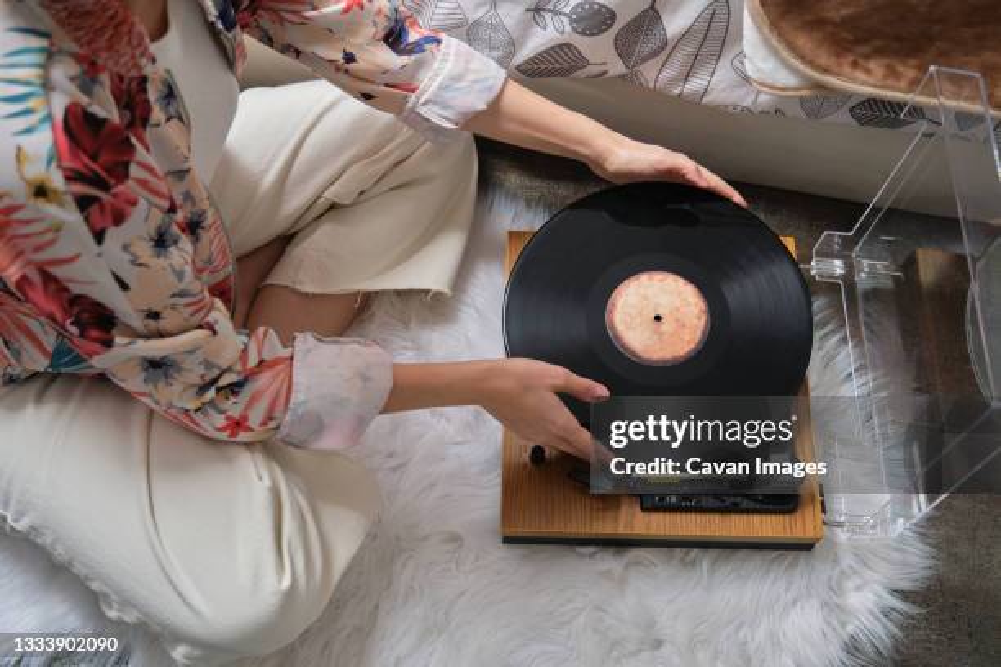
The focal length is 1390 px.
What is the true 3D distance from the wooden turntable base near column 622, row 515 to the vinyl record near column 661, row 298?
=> 0.8 ft.
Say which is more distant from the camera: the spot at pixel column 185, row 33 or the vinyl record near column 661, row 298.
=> The vinyl record near column 661, row 298.
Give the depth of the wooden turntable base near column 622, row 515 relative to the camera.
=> 4.7 ft.
